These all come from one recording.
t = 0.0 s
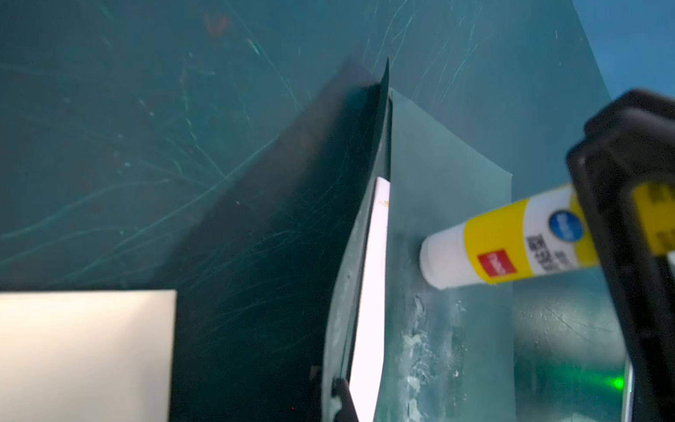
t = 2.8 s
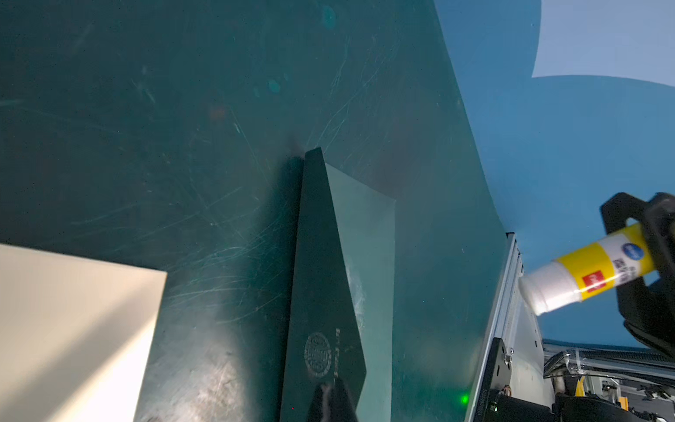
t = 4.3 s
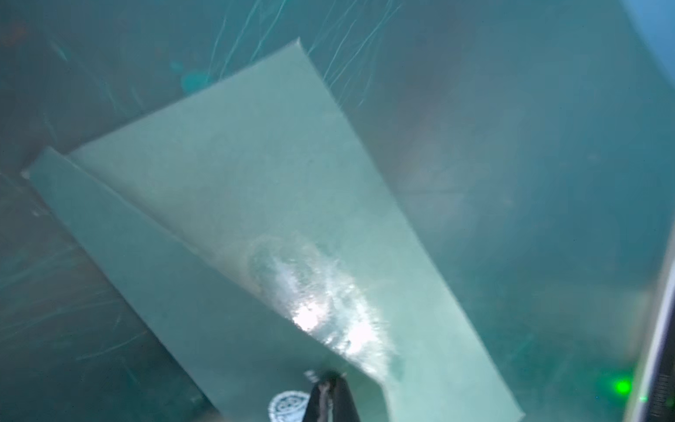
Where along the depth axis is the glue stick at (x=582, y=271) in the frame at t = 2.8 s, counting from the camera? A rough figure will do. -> Estimated at 17 cm.
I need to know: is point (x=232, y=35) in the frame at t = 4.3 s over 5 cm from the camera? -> Yes.
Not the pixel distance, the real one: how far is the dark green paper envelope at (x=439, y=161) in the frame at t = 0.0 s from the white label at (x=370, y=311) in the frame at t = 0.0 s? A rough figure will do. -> Around 8 cm, point to point.
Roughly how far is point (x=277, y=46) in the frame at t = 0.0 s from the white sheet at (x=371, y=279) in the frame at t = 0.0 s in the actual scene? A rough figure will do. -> Looks like 9 cm.
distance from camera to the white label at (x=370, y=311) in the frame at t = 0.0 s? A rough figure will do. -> It's roughly 11 cm from the lens.
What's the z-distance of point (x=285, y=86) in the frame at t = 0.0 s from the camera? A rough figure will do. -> 11 cm, roughly.
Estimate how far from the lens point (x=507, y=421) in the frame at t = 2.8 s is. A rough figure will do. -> About 34 cm from the camera.
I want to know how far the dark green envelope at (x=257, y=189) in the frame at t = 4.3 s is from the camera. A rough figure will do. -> 12 cm, roughly.
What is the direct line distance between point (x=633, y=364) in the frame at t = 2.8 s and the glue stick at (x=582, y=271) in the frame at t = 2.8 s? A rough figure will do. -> Roughly 61 cm.
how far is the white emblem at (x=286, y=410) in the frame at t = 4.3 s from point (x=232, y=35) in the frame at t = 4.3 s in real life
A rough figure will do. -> Estimated: 14 cm.
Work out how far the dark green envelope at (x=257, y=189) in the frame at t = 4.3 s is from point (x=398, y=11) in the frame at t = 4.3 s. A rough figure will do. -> About 12 cm, straight-line.
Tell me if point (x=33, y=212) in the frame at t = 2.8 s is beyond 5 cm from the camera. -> Yes.
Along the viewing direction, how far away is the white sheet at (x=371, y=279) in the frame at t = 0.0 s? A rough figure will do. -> About 12 cm.
